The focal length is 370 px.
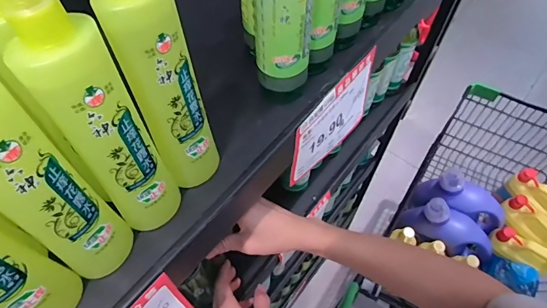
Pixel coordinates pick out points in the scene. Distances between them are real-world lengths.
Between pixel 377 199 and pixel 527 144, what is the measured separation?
69.8cm

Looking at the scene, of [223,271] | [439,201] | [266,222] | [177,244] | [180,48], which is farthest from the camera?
[439,201]

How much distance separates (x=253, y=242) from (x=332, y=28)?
0.797 feet

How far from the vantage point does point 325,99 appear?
344 mm

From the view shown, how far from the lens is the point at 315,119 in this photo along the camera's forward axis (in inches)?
13.50

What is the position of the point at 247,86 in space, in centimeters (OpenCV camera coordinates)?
(-2.8, -7.2, 39.8)

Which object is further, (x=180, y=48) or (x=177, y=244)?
(x=177, y=244)

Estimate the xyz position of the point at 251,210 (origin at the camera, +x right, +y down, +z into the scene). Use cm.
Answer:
(-2.6, 6.6, 42.3)

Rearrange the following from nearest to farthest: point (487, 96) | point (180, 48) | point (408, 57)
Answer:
point (180, 48)
point (408, 57)
point (487, 96)

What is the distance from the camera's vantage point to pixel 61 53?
17.0 cm

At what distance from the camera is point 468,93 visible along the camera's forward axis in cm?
108.8

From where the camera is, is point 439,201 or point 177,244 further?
point 439,201

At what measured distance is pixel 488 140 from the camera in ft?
3.898

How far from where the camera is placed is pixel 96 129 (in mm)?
194

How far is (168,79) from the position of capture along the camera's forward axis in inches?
8.76

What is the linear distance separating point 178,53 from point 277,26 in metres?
0.109

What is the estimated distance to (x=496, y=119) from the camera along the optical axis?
1.121 meters

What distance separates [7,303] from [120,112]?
0.128 metres

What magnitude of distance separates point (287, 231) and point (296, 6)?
24.5 centimetres

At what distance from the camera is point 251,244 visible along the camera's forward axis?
41.9 centimetres

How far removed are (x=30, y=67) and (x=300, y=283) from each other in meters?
1.063

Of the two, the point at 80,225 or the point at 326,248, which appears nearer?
the point at 80,225

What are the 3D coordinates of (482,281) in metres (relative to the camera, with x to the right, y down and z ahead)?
(0.234, 0.143, 0.403)
